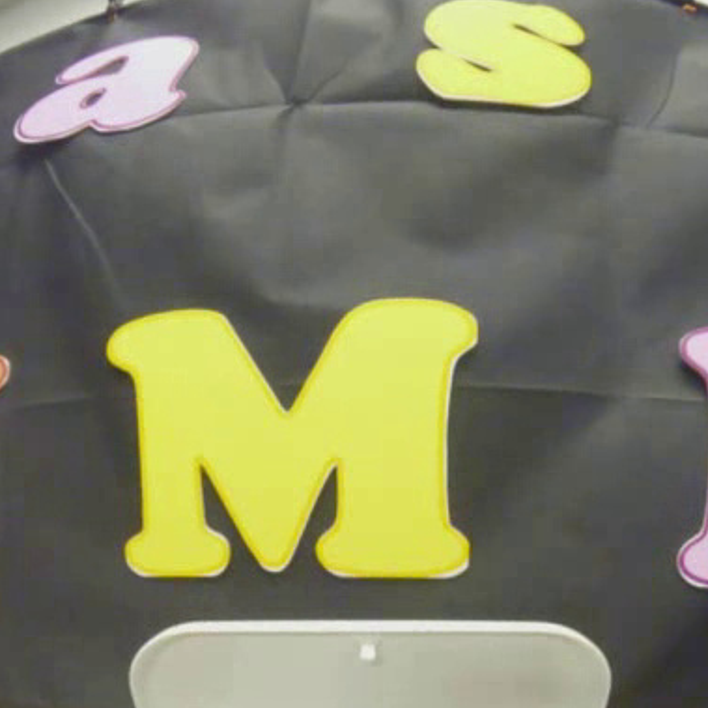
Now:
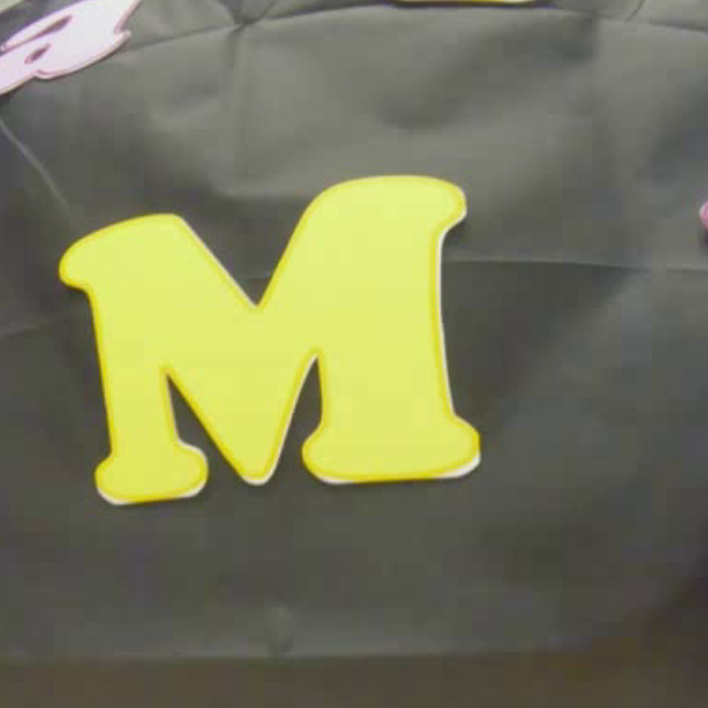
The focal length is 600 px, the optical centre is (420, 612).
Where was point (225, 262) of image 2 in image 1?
[261, 365]
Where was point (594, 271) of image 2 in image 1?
[582, 398]
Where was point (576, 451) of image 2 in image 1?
[550, 559]
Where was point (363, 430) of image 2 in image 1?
[371, 534]
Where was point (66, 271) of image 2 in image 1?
[113, 352]
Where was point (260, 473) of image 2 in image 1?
[277, 563]
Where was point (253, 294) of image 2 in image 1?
[284, 400]
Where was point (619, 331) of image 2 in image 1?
[597, 456]
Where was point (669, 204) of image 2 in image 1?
[653, 335]
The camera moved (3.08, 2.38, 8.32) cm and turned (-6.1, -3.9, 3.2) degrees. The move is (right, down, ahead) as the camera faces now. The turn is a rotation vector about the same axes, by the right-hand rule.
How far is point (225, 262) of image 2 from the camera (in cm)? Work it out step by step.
Match in image 1: (261, 365)
Lens distortion: too large to triangulate
Estimated depth ≈ 38.3 cm
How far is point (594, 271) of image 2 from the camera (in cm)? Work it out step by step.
Match in image 1: (582, 398)
Lens distortion: too large to triangulate
Estimated depth ≈ 38.5 cm
